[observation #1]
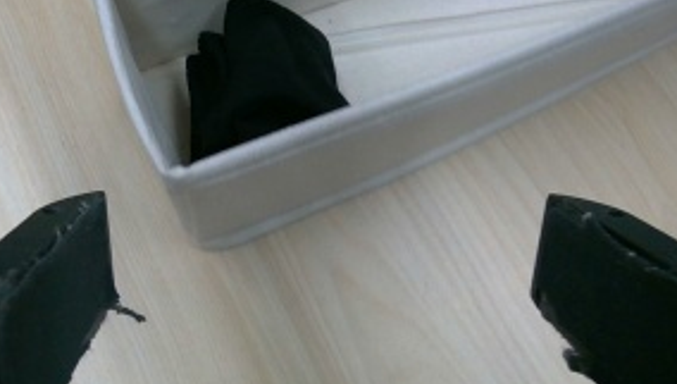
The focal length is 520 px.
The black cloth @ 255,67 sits 9 inches from the camera.
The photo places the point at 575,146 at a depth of 12 inches.
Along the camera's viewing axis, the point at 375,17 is 12 inches out.
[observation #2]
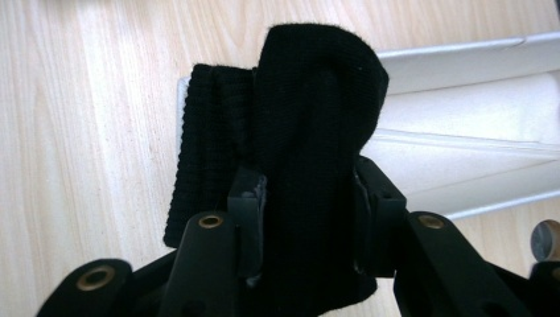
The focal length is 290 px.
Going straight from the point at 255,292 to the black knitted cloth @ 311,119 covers 2 inches.
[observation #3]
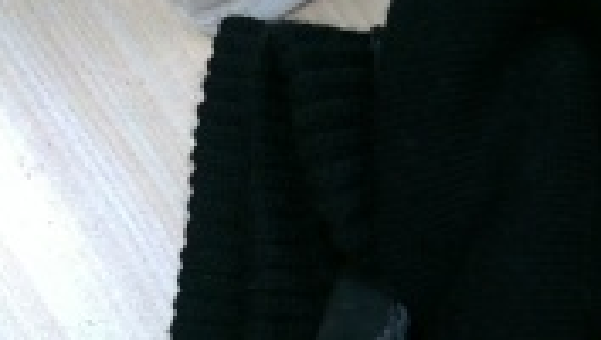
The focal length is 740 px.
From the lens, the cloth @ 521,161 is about 3 inches away.
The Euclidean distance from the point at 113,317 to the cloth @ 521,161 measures 6 inches.
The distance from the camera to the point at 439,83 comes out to 3 inches.
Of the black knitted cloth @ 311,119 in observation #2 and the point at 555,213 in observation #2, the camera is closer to the black knitted cloth @ 311,119 in observation #2.
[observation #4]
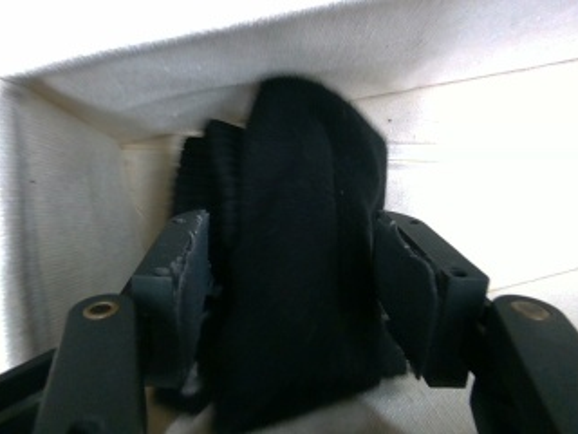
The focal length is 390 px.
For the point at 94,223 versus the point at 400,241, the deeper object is the point at 94,223.
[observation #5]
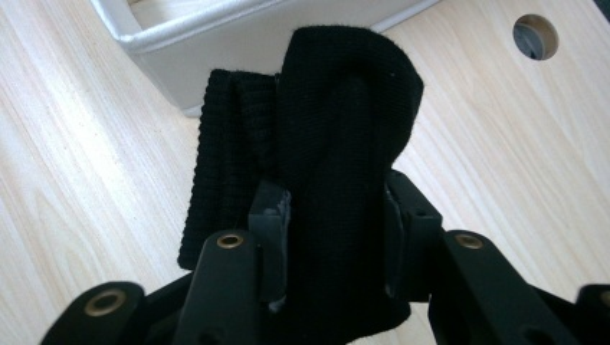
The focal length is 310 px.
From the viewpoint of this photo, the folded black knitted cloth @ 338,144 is 4 inches away.
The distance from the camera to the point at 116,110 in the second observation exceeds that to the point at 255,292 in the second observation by 6 inches.
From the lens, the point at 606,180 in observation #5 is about 12 inches away.
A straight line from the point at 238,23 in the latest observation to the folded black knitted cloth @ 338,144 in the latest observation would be 5 inches long.
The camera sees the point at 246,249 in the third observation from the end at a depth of 5 inches.
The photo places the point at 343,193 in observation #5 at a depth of 3 inches.
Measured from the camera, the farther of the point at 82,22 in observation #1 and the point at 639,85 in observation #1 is the point at 639,85 in observation #1.
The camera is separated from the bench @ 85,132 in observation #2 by 9 inches.
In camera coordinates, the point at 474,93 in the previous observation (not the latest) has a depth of 7 inches.
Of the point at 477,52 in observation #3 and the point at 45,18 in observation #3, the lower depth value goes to the point at 477,52 in observation #3.
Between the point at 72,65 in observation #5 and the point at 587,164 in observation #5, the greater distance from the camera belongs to the point at 587,164 in observation #5.
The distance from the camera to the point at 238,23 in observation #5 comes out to 7 inches.
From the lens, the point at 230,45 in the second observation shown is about 10 inches away.
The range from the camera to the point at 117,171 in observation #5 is 9 inches.
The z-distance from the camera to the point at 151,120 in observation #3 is 9 inches.
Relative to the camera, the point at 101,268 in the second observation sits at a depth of 2 inches.
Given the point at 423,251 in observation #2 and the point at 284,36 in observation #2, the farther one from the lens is the point at 284,36 in observation #2.
